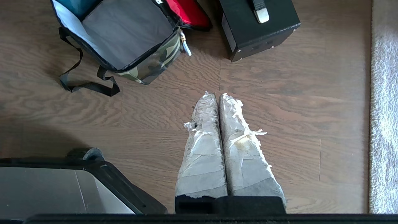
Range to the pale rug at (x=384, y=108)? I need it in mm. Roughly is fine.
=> about 603 mm
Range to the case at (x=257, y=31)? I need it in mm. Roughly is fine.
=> about 477 mm
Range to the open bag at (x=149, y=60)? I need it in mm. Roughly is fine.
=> about 484 mm
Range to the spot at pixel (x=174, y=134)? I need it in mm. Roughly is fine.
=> about 617 mm
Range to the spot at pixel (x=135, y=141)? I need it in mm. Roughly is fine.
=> about 619 mm
